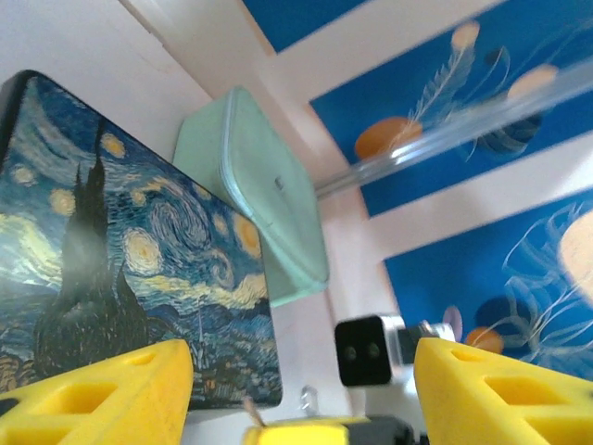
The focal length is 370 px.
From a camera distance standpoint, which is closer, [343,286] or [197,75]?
[197,75]

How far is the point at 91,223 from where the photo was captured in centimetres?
19.6

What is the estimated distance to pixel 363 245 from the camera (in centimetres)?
86.8

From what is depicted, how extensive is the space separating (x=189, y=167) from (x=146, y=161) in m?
0.15

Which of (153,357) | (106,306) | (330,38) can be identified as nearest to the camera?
(153,357)

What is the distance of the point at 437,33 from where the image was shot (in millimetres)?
650

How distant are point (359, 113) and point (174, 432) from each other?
76.7 centimetres

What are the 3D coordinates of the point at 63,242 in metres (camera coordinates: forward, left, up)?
(0.177, 0.114, -0.010)

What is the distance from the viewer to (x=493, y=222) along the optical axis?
0.76 metres

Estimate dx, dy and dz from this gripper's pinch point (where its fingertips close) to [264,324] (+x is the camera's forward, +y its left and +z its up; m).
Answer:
(0.229, 0.030, -0.056)

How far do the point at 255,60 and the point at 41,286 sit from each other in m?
0.56

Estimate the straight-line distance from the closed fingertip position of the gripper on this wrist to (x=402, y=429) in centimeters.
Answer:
11.4

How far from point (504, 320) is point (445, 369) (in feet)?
2.37

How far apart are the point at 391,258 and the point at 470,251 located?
0.16 metres

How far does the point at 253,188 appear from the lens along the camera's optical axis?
0.40m

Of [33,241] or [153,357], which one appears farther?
[33,241]

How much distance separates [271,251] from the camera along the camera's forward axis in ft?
1.38

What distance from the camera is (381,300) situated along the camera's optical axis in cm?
79.7

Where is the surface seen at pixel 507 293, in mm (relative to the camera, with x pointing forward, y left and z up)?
(698, -406, -138)

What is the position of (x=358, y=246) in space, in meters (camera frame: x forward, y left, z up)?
(0.873, -0.146, -0.058)

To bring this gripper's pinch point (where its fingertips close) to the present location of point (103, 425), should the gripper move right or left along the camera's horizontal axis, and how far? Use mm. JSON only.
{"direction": "left", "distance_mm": 32}

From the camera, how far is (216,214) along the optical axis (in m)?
0.32

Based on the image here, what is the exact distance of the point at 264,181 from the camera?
45.0cm

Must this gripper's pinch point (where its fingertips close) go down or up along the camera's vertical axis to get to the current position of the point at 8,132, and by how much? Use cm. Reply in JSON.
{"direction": "up", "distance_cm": 7.8}

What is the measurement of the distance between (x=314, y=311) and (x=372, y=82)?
18.03 inches

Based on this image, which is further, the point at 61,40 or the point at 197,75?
the point at 197,75

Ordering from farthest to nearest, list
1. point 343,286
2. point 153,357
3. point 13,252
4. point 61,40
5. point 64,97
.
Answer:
point 343,286
point 61,40
point 64,97
point 13,252
point 153,357
